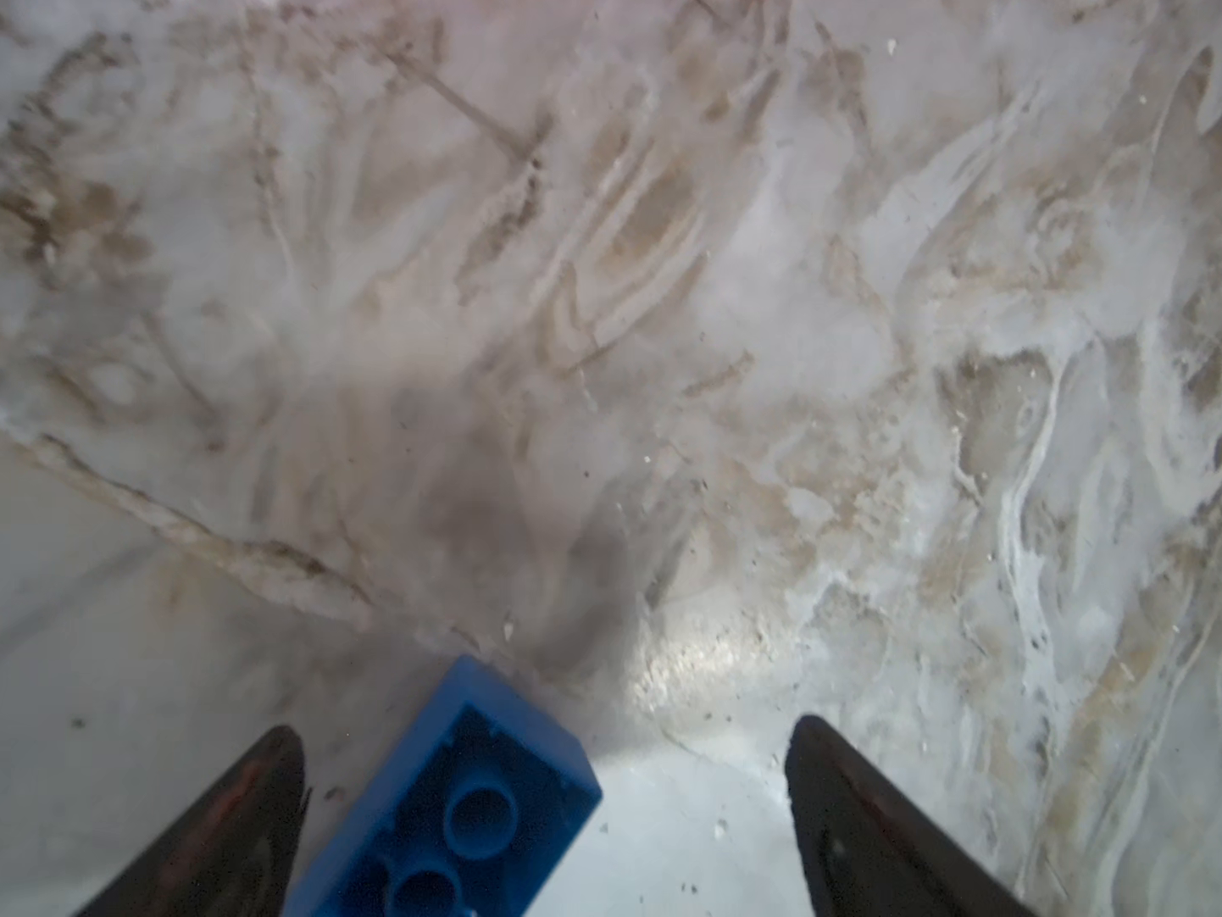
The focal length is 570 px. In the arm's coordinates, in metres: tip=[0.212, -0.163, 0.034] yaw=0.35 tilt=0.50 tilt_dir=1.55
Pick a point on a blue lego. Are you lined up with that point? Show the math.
Blue lego: pixel (465, 819)
Spot straight below the gripper: (527, 737)
Offset right in the picture ≈ -0.011 m
Offset up in the picture ≈ -0.013 m
Picture right, in the arm's axes = (cos(yaw), sin(yaw)) = (cos(0.35), sin(0.35)) = (0.939, 0.343)
Picture up, in the arm's axes = (-sin(yaw), cos(yaw)) = (-0.343, 0.939)
Move = offset right × picture right + offset up × picture up = -0.011 × (0.939, 0.343) + (-0.013) × (-0.343, 0.939) = (-0.006, -0.016) m
Goal = tip + move = (0.212, -0.163) + (-0.006, -0.016) = (0.206, -0.179) m
Length of the move = √((-0.006)² + (-0.016)²) = 0.017 m
Lined up (within 0.02 m)? 0.017 < 0.02, so yes
